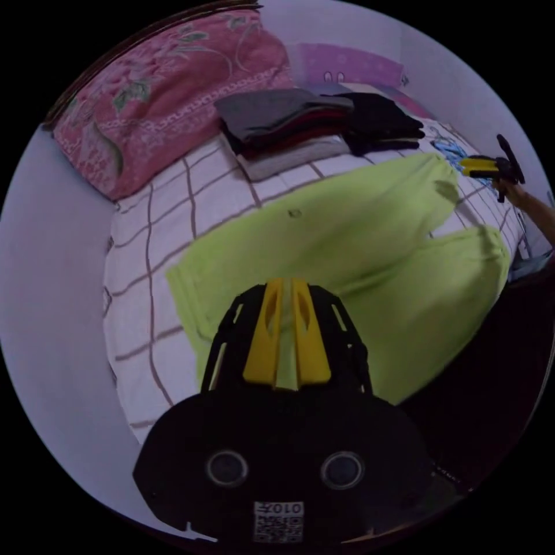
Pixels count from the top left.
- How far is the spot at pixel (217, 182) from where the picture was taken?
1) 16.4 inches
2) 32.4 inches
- 1) 16.4 inches
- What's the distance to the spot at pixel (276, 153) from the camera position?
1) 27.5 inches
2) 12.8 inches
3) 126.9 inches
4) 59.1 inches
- 2) 12.8 inches
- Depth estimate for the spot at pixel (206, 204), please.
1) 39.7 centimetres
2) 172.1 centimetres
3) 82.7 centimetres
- 1) 39.7 centimetres
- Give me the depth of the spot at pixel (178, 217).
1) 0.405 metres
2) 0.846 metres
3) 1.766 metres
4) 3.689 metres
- 1) 0.405 metres
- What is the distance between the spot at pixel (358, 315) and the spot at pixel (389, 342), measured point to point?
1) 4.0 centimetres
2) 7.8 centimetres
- 2) 7.8 centimetres
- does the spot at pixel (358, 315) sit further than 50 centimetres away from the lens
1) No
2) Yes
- 1) No
